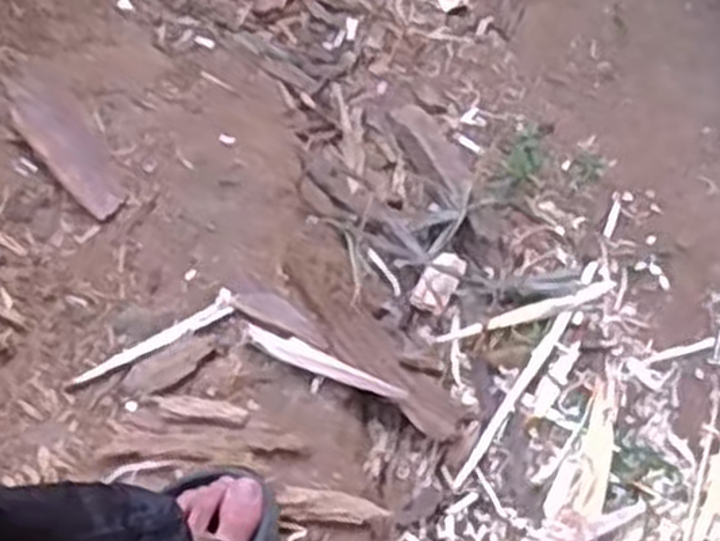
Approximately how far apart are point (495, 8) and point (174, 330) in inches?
19.15

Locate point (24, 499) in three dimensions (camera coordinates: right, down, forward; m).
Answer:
(-0.142, 0.098, 0.458)

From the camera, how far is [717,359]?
32.81 inches

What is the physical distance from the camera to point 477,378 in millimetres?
883

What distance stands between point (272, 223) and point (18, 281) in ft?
0.686

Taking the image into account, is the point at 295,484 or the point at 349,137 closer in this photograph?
the point at 295,484

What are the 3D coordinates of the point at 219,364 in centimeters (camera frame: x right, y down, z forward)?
(-10.6, 7.3, 81.5)

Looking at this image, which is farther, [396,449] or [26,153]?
[26,153]

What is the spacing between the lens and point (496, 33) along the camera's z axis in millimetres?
1064

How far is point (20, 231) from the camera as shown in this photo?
0.898 meters

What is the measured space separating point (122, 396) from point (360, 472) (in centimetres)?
19.0

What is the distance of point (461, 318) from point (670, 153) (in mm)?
240

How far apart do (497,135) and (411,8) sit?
0.176 meters

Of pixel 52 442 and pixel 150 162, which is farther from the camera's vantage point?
pixel 150 162

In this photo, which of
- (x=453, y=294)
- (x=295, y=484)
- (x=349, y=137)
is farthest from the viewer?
(x=349, y=137)

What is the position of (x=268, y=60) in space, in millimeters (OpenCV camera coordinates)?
(-86, -202, 1031)

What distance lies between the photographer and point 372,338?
85.7 cm

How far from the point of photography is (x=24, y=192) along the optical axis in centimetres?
91.7

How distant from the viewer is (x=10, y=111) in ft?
3.156

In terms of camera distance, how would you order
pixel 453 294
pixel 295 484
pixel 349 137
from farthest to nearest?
pixel 349 137 > pixel 453 294 > pixel 295 484

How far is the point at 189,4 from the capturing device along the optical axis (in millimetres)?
1073

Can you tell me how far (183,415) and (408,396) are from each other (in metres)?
0.174

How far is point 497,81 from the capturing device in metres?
1.034
